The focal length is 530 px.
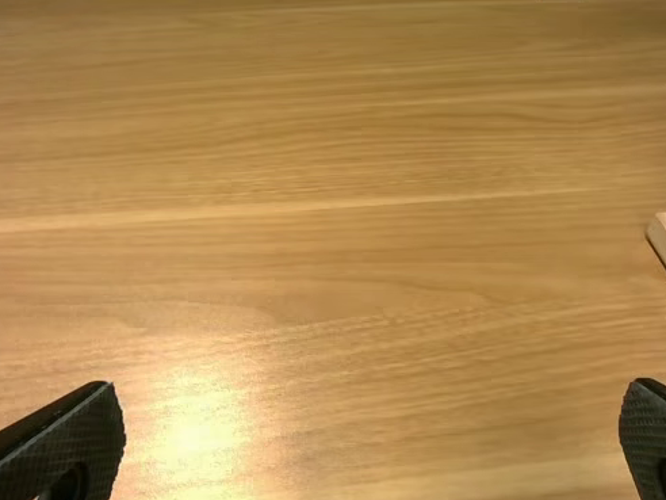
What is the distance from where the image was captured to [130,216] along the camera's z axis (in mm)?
310

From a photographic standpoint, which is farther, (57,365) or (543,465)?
(57,365)

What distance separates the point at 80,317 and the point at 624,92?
401 millimetres

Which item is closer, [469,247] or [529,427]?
[529,427]

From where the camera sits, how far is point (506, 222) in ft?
0.974

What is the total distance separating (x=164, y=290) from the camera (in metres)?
0.272

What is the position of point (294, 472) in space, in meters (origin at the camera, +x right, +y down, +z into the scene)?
(-0.015, 0.085, 0.207)

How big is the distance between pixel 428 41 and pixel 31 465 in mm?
457

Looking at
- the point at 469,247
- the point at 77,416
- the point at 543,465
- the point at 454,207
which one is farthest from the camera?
the point at 454,207

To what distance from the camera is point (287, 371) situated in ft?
0.778

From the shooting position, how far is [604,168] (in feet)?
1.074

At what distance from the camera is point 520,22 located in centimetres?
47.8

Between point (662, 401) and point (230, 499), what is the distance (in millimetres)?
170

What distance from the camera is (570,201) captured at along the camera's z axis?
307 mm

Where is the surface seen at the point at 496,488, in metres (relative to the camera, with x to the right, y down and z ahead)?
(0.062, 0.090, 0.199)

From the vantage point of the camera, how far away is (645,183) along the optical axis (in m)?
0.317

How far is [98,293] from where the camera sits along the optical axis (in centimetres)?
27.2

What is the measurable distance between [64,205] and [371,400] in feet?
0.709

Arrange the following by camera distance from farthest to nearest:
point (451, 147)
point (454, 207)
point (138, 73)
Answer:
point (138, 73)
point (451, 147)
point (454, 207)

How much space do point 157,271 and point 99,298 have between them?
3.0 centimetres

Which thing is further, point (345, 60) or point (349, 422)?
point (345, 60)

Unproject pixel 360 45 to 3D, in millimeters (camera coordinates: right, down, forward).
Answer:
(24, -177, 451)

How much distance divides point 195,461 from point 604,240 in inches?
9.17
